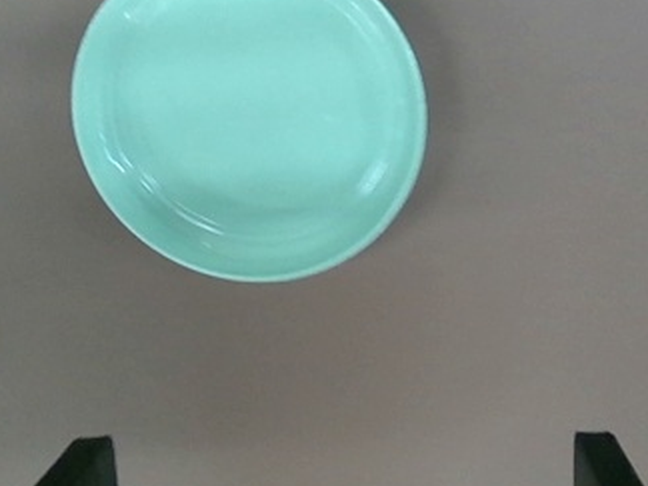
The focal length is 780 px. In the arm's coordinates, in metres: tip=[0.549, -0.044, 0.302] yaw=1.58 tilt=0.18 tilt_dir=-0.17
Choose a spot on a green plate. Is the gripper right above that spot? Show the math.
Green plate: at (253, 107)
Going straight down, the gripper lands at: (388, 117)
Error right in the image ~ -0.080 m
Error up in the image ~ 0.006 m
Image right, in the arm's axes = (cos(yaw), sin(yaw)) = (cos(1.58), sin(1.58)) = (-0.009, 1.000)
Image up, in the arm's axes = (-sin(yaw), cos(yaw)) = (-1.000, -0.009)
Move = error right * image right + error up * image up = -0.080 * (-0.009, 1.000) + 0.006 * (-1.000, -0.009) = (-0.005, -0.080) m
Goal = tip + move = (0.549, -0.044) + (-0.005, -0.080) = (0.544, -0.124) m
Distance to move = sqrt((-0.005)**2 + (-0.080)**2) = 0.080 m
Lined up (within 0.02 m)? 0.080 >= 0.02, so no
